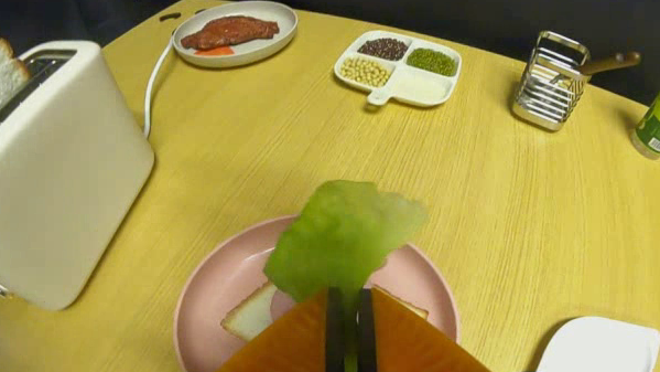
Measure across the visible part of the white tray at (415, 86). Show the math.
Physical size ~ 16.9 cm
Edge pixels: (338, 57), (455, 85)
Size in pixels = sqrt((455 - 338)**2 + (85 - 57)**2) = 120 px
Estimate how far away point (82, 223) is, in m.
0.23
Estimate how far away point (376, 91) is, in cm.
44.0
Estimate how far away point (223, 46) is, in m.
0.52
